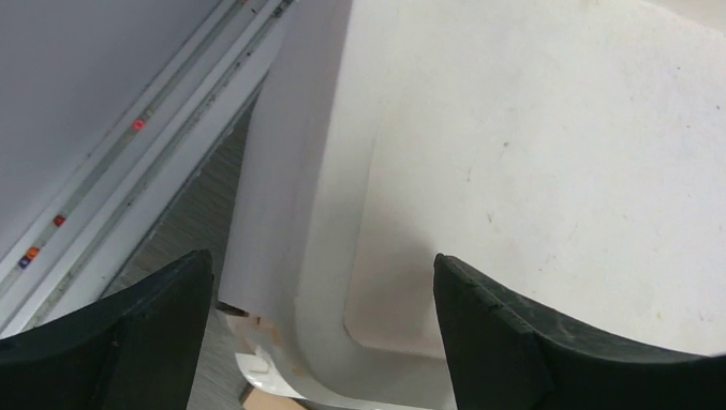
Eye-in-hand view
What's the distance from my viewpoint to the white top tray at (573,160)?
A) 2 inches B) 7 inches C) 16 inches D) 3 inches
B)

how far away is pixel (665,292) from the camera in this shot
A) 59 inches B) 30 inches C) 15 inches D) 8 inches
D)

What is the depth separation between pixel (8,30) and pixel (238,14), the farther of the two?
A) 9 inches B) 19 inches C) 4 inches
A)

